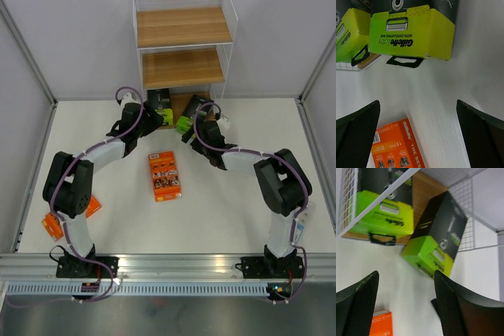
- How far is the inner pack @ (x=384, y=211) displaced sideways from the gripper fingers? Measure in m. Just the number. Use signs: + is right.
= -0.031
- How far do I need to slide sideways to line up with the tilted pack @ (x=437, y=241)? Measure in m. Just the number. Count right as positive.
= +0.063
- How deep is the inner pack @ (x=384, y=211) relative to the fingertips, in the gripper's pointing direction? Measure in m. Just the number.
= 0.107
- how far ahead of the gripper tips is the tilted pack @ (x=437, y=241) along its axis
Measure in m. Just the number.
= 0.121
